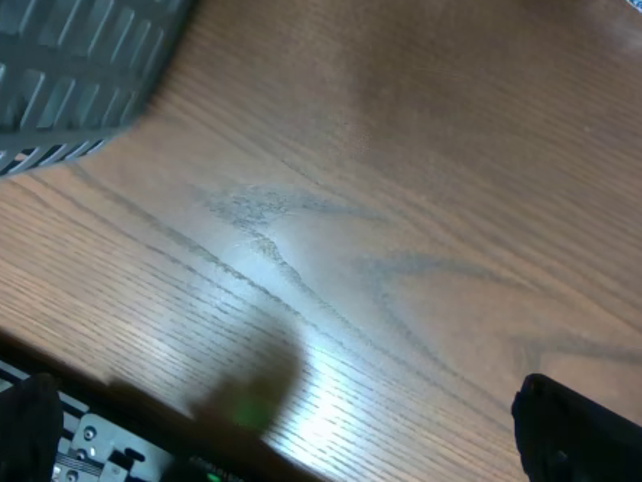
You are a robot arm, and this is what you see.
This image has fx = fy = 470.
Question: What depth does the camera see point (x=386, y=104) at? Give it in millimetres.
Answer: That's 292 millimetres.

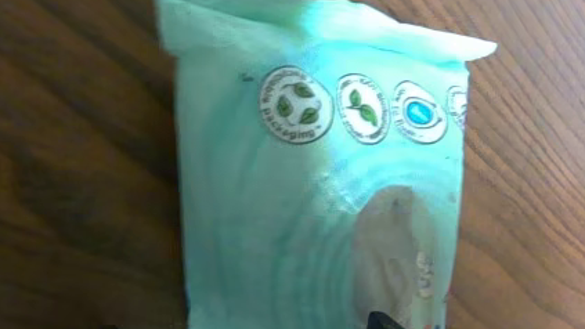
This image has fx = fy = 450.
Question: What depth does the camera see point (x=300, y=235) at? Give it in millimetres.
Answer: That's 92 millimetres.

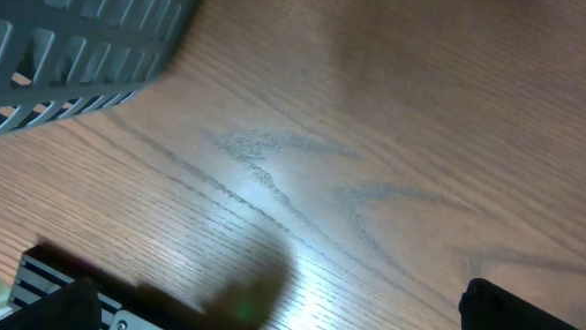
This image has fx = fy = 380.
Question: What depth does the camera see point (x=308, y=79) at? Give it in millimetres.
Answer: That's 297 millimetres.

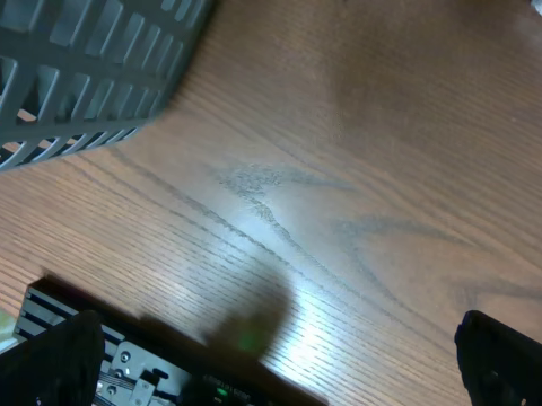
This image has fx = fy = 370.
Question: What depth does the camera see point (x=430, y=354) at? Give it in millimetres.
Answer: That's 316 millimetres.

